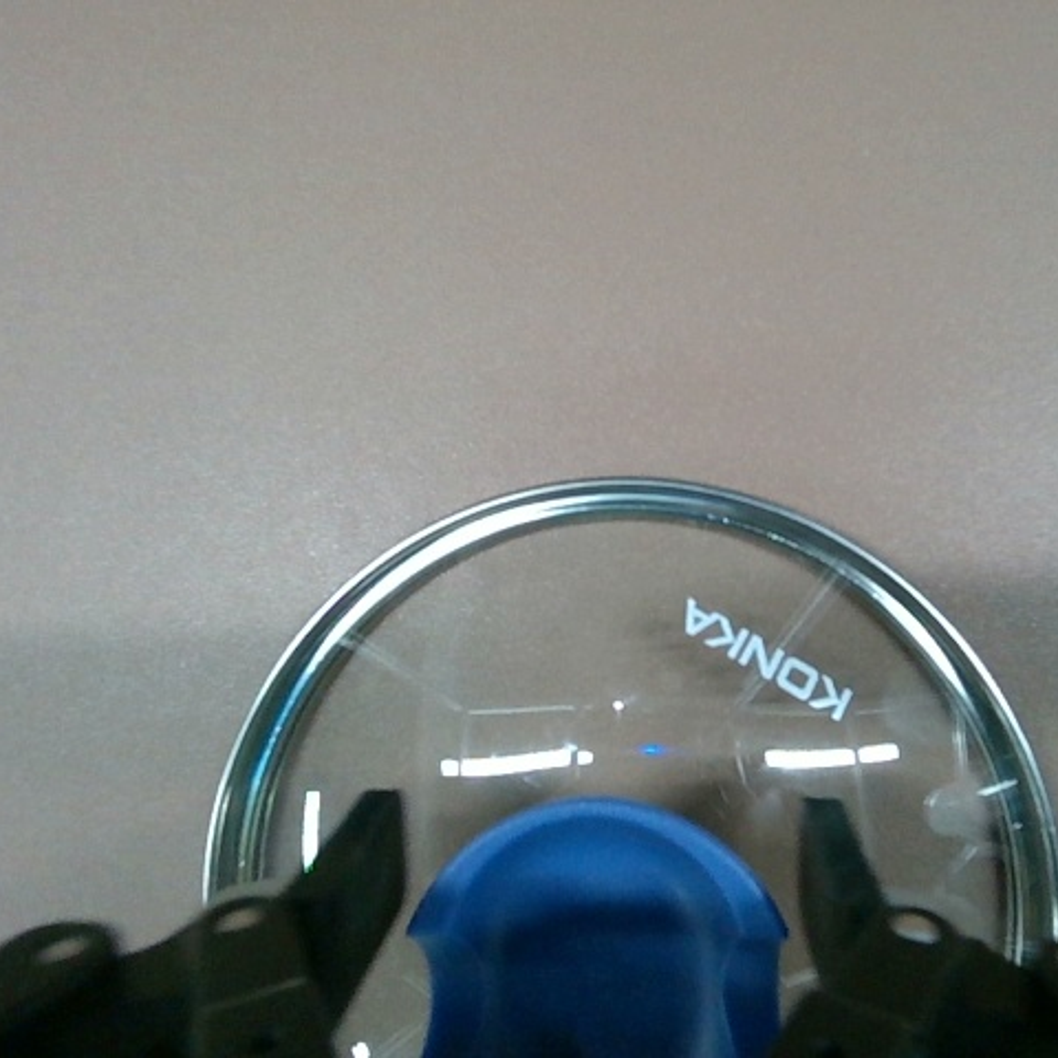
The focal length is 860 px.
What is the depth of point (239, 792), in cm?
17.9
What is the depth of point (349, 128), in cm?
19.6
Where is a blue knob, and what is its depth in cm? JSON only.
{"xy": [594, 926], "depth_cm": 12.7}
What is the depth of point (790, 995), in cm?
17.4
